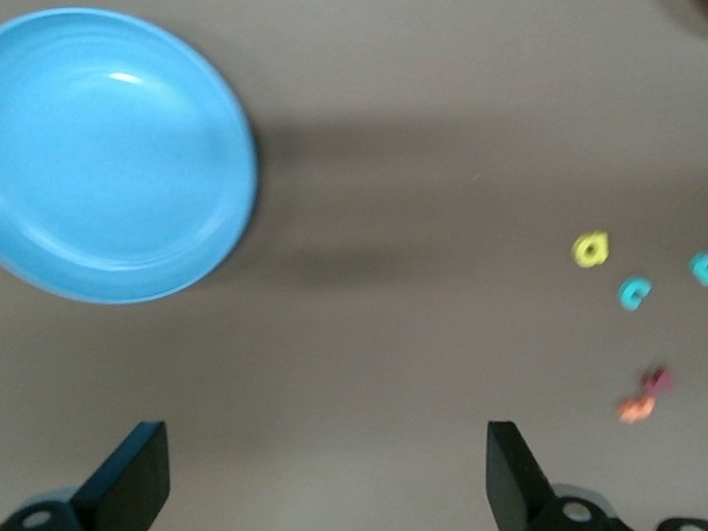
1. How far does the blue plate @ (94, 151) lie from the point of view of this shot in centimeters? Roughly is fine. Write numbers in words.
Thirty-seven centimetres.
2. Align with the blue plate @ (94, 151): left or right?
Left.
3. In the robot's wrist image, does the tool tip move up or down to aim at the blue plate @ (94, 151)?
Up.
